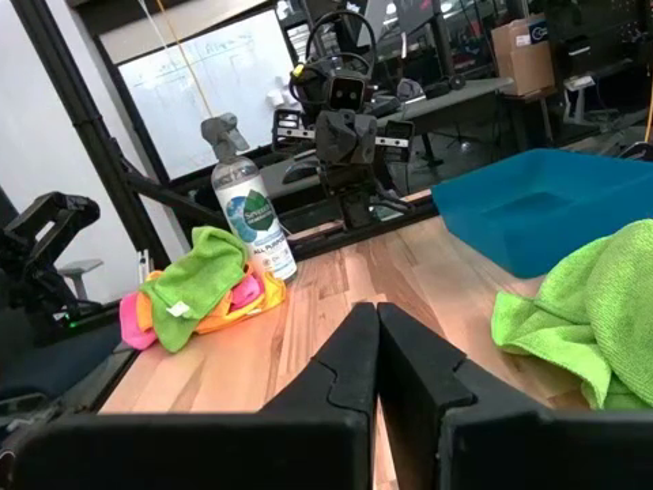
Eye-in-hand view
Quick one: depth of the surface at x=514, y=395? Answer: Maybe 0.062 m.
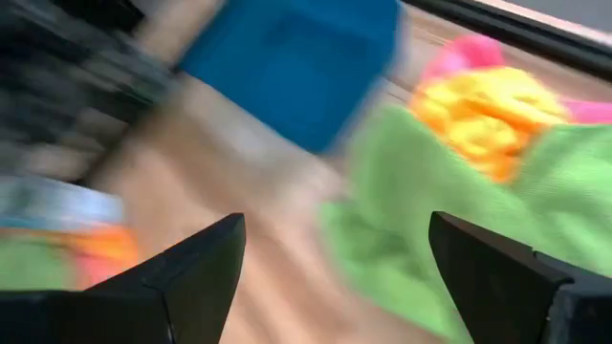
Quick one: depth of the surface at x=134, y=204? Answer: Maybe 0.447 m.
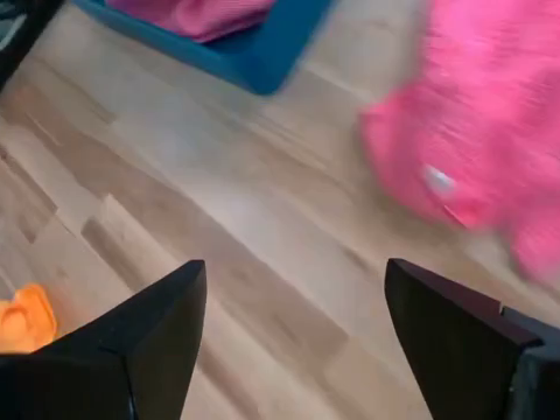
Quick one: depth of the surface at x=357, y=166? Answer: Maybe 0.264 m.
